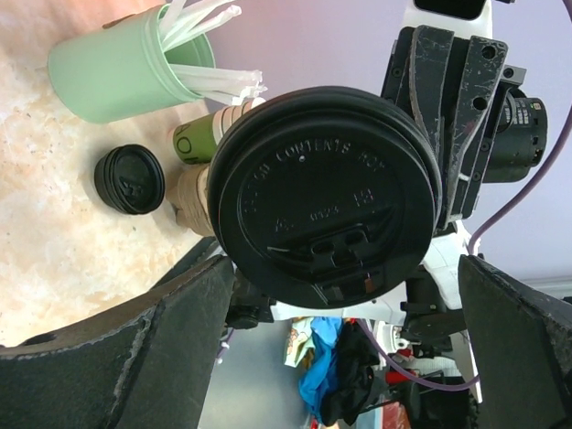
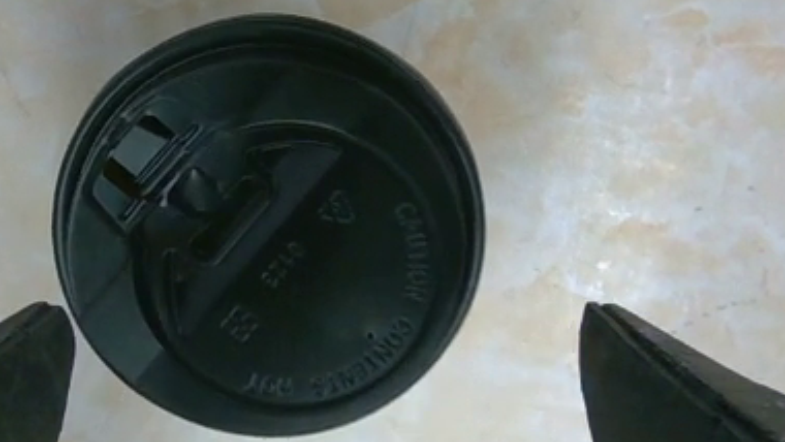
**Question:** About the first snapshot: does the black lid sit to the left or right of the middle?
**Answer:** left

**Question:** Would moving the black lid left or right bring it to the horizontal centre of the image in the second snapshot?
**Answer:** right

